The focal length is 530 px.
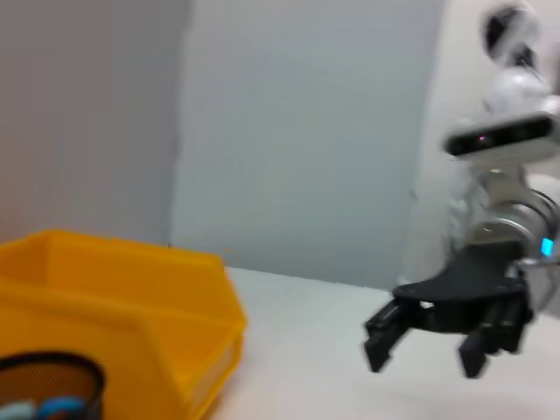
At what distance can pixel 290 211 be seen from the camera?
86.8 cm

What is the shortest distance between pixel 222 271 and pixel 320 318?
0.716ft

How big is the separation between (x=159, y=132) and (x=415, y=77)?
393mm

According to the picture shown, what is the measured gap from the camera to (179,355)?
50.6cm

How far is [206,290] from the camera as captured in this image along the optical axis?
0.495 meters

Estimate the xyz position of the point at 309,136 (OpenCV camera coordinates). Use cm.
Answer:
(5.6, -11.9, 83.9)

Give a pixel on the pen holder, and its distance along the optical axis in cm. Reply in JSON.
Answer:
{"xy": [48, 385], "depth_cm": 33.7}

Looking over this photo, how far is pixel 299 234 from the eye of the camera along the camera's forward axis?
2.872 feet

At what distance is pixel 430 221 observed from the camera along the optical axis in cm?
252.7

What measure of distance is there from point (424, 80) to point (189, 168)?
391 millimetres

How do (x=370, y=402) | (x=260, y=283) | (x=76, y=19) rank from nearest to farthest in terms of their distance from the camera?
(x=370, y=402)
(x=76, y=19)
(x=260, y=283)

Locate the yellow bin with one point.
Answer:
(132, 306)

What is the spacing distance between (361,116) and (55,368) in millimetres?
614

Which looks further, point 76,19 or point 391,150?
point 391,150

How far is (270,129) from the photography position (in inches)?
33.07

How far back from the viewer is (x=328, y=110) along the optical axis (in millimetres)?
829

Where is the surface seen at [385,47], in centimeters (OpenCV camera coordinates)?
(16.8, -24.8, 80.7)

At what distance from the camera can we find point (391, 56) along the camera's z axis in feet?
2.656

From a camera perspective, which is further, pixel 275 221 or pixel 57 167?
pixel 275 221
